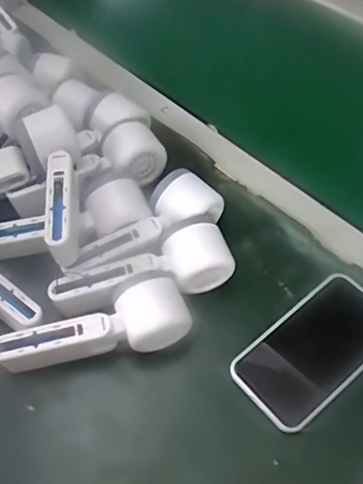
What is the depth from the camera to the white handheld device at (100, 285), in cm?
45.0
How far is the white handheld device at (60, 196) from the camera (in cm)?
46.1
